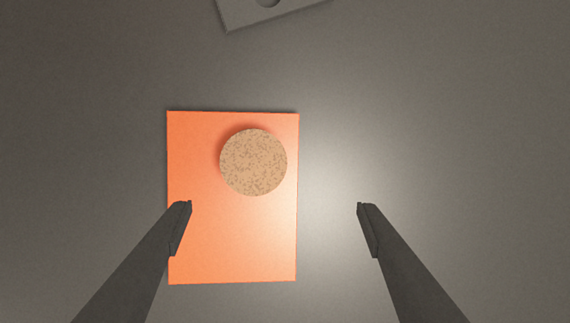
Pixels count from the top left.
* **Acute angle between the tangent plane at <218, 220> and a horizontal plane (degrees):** 0
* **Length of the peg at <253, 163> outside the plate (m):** 0.013
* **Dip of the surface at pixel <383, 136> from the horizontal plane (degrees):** 0
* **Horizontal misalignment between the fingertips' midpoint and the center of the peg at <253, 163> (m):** 0.003
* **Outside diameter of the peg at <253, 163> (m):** 0.040
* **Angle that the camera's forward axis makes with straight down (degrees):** 9
